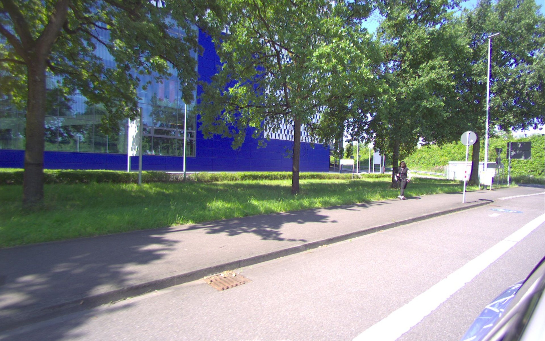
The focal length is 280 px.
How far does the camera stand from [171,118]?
163ft

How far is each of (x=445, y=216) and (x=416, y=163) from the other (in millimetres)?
60564

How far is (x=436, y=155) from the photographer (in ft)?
197

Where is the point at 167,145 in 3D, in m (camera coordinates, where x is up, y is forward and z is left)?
(3.61, 47.92, 17.21)

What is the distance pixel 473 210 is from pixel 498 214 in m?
0.78

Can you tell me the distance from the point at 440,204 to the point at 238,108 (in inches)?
434

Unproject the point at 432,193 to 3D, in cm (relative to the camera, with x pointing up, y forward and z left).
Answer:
(-132, 1471, -856)

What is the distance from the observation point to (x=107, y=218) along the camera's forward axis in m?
5.99

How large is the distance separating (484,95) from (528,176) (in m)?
14.8

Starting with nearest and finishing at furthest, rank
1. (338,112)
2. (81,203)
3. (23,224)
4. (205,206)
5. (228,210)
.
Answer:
(23,224), (228,210), (205,206), (81,203), (338,112)

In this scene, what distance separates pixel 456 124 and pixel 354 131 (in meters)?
11.6

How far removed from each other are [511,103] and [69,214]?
3394 cm

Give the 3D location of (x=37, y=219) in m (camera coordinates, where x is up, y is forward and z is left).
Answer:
(-1.08, 6.03, 4.95)

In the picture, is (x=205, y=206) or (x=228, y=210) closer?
(x=228, y=210)

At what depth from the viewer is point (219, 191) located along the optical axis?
12.6m

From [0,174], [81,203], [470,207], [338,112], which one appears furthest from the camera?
[338,112]

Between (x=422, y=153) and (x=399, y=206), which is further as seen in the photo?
(x=422, y=153)

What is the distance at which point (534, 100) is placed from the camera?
23.8 meters

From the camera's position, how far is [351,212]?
27.3 ft

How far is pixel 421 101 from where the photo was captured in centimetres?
1553

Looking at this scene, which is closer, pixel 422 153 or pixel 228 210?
pixel 228 210

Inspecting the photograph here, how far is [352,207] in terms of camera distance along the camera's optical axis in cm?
935

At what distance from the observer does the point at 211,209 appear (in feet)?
26.0
